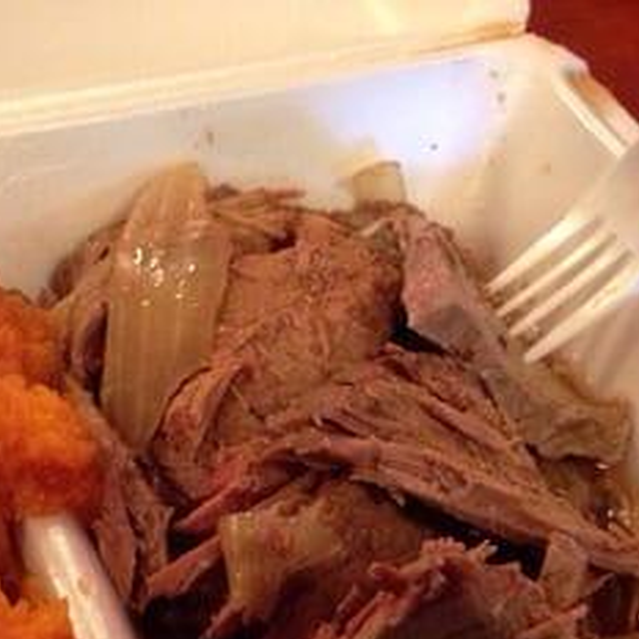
what depth is the shredded roast beef @ (378, 502) at
It's roughly 349 mm from the lens.

distance from camera to the sliced meat @ (433, 466)?
It's 352 mm away.

What's the camera depth reading for the cooked onion @ (161, 301)?
Approximately 376 mm.

What's the spatial distance between the sliced meat @ (433, 466) and the shredded roast beef @ (378, 502)?
My estimate is 12 mm.

Depth reading at the spot at (188, 397)?
That's 367 mm.

The spot at (271, 15) — depth?
437 mm.

